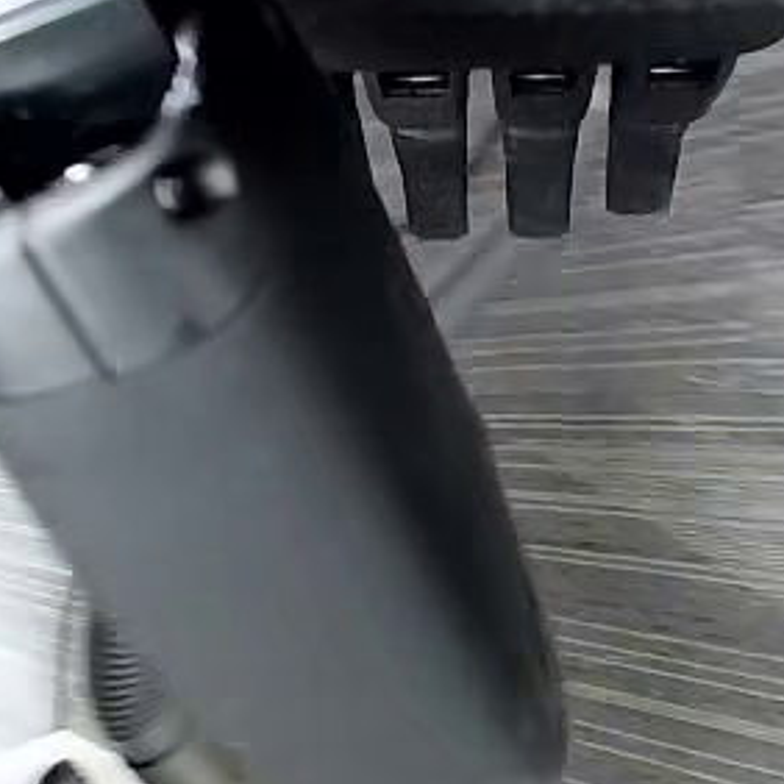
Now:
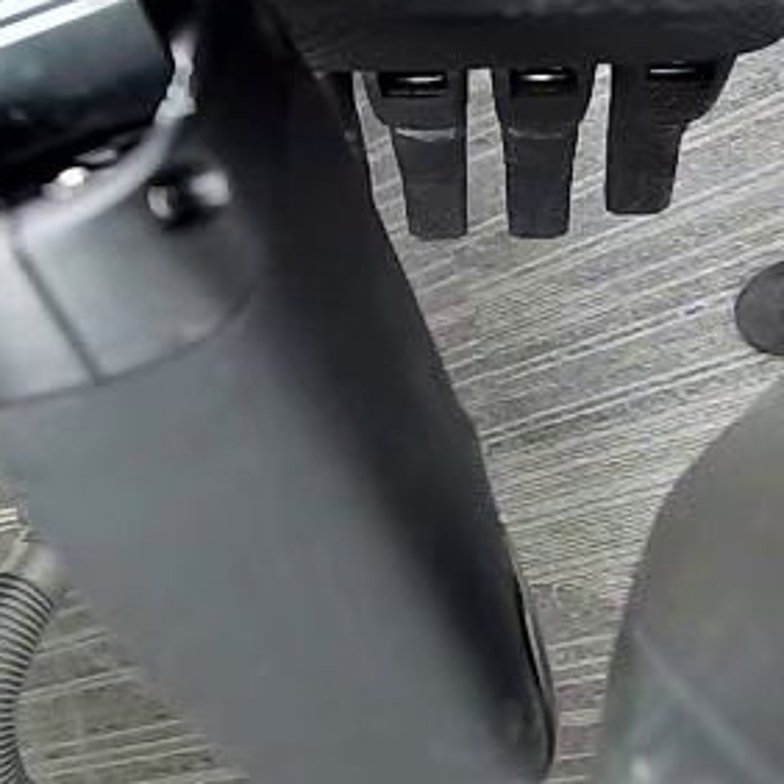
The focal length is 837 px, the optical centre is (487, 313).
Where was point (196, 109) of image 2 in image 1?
on the gripper
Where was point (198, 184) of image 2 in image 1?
on the gripper
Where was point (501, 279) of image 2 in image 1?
out of view
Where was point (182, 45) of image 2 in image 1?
on the gripper
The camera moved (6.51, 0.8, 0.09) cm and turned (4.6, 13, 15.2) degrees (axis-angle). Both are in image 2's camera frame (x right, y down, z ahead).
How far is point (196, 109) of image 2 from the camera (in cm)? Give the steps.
Same point in image 1: it moves with the camera, so can't triangulate
Depth: about 5.0 cm
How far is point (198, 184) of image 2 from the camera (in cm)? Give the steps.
Same point in image 1: it moves with the camera, so can't triangulate
Depth: about 5.0 cm
